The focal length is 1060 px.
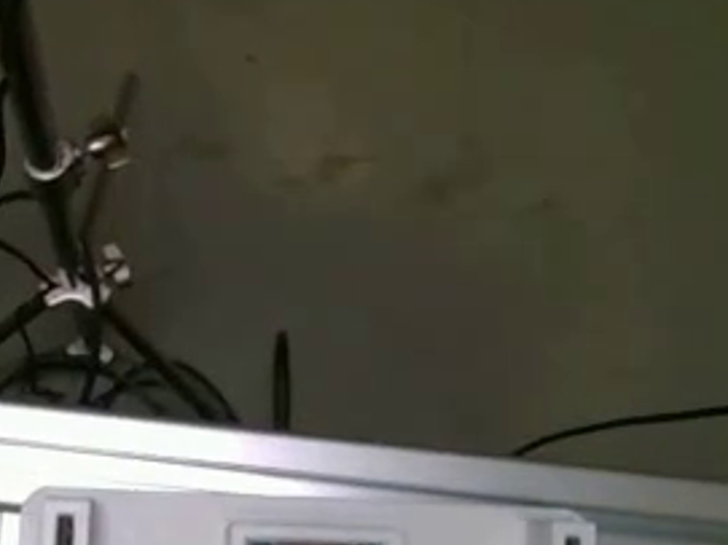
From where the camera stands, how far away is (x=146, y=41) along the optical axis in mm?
1307

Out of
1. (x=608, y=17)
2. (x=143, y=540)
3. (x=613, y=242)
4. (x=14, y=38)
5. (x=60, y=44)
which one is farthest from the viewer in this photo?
(x=608, y=17)

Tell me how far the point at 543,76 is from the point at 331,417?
1.715 ft

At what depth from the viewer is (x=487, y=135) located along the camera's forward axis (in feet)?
4.505

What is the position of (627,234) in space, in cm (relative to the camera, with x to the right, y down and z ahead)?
(31.6, -4.1, 137.4)

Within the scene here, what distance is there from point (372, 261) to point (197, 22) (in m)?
0.367

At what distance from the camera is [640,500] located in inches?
15.44

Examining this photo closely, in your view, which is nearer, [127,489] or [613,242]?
[127,489]

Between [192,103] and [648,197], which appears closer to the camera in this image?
[192,103]

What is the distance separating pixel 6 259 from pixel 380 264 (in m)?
0.440

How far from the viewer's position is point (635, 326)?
1.339 m

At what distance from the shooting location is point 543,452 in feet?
4.169

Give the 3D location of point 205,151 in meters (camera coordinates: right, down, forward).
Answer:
(-0.192, -0.144, 1.284)

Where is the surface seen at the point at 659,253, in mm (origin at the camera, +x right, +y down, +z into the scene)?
(356, -18, 1376)

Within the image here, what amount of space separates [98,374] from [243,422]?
0.774 ft

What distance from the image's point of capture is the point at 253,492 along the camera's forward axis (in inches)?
14.27

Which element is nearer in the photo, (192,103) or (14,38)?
(14,38)

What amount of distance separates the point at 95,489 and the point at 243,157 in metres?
0.974

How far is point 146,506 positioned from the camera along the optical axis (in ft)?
1.130

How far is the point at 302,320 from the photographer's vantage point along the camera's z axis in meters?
1.244

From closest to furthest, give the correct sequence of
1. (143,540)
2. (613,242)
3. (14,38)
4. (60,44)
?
(143,540), (14,38), (60,44), (613,242)

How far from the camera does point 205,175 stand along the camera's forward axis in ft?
4.180

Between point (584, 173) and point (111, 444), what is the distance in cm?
110.5
